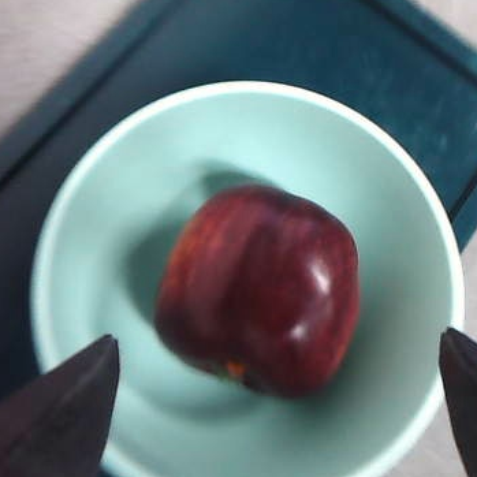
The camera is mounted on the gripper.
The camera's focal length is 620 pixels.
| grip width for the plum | 6.4 cm |
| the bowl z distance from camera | 19.3 cm |
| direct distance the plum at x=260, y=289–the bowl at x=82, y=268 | 5.6 cm |
